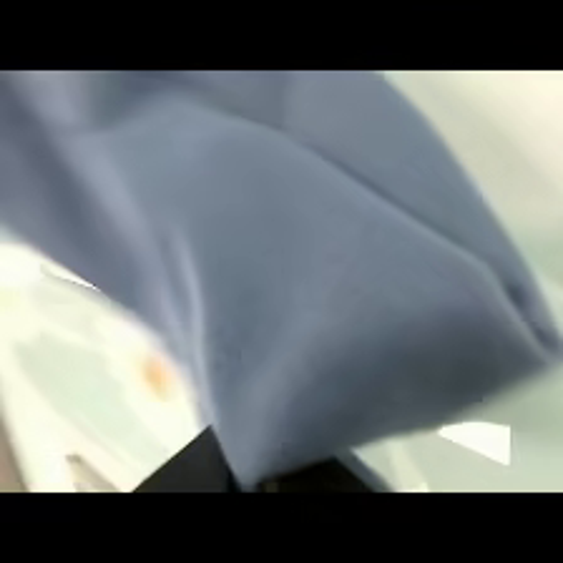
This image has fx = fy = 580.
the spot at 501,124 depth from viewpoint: 0.175 m.
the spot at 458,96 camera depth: 0.182 m.
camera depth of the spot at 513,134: 0.174 m.
